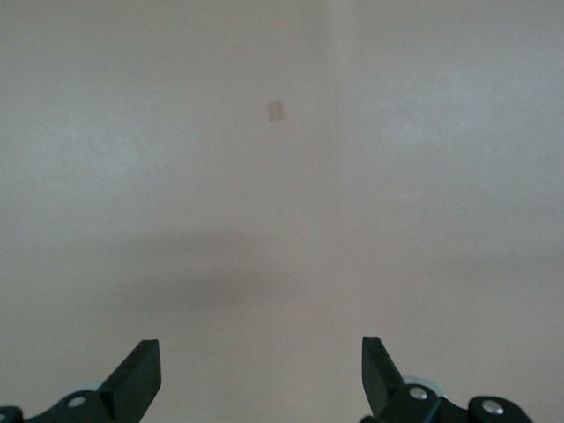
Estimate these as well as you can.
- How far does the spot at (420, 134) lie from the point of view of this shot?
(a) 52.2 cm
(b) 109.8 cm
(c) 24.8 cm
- (a)
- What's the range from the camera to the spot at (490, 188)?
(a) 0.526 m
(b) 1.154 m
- (a)
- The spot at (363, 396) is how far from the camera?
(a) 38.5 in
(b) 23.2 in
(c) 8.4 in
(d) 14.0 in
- (b)
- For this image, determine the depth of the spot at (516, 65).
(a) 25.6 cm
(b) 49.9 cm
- (b)
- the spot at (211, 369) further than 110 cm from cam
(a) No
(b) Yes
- (a)
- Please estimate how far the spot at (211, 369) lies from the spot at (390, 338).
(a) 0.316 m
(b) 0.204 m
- (a)
